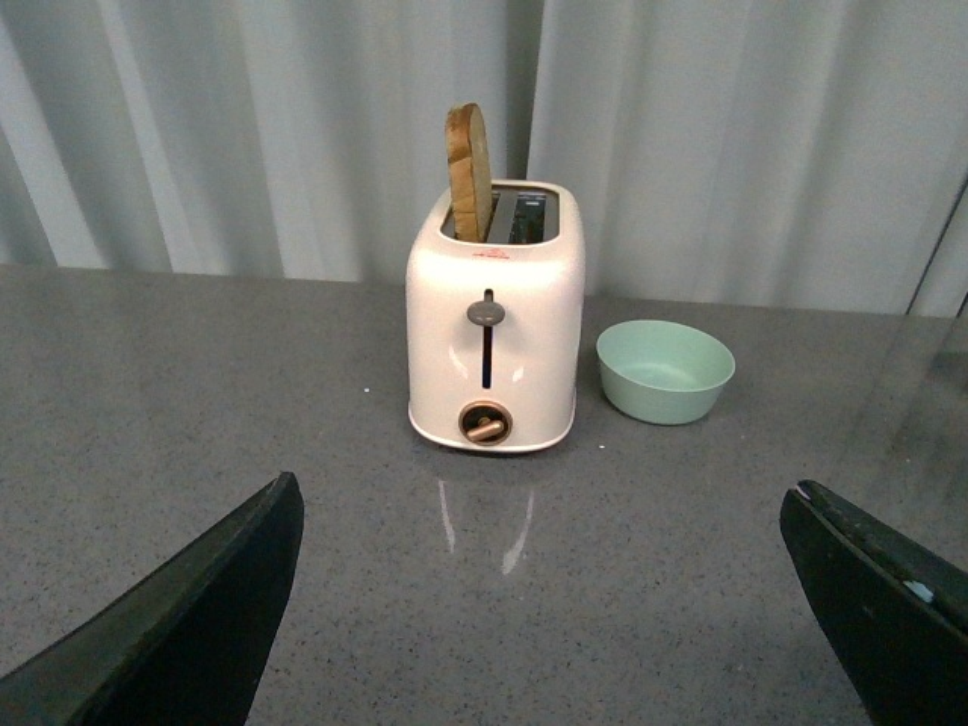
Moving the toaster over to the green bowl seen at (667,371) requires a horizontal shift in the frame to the right.
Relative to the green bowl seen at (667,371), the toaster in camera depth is closer.
